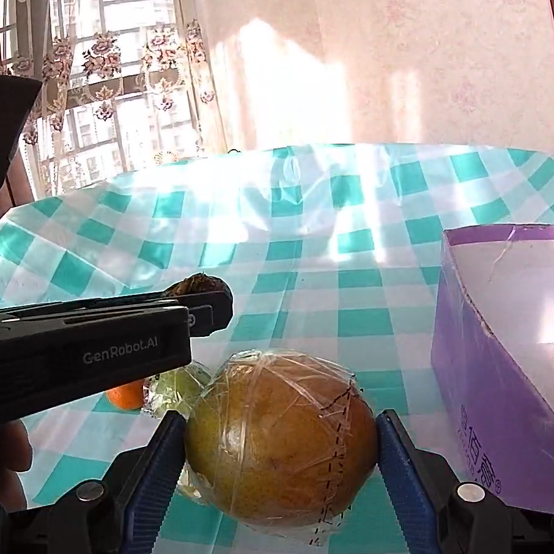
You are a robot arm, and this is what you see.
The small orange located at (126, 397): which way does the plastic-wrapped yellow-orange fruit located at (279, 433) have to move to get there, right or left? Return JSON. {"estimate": "left"}
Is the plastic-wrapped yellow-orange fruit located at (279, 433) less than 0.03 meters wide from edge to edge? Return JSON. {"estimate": false}
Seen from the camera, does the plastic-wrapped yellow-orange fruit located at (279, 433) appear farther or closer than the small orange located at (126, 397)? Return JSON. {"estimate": "closer"}
